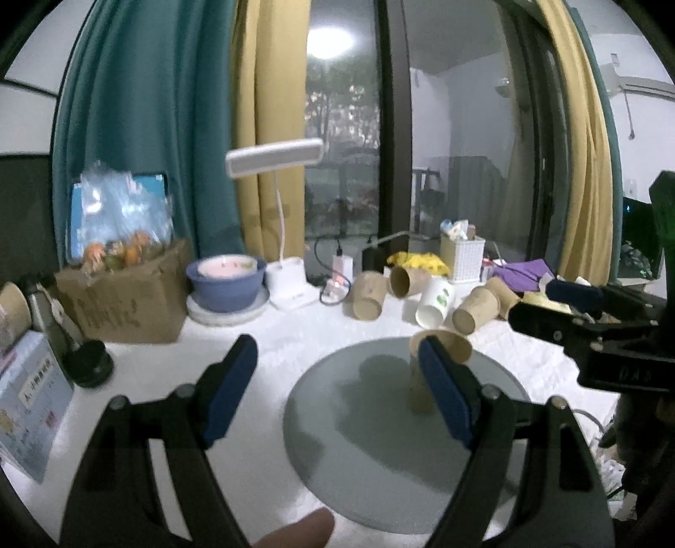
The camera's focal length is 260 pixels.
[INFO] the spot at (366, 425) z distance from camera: 25 centimeters
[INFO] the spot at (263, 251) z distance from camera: 55 centimeters
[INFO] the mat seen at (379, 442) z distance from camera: 22 centimeters
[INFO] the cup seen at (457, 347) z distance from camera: 25 centimeters
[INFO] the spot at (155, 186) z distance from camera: 43 centimeters
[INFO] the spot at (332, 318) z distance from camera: 48 centimeters
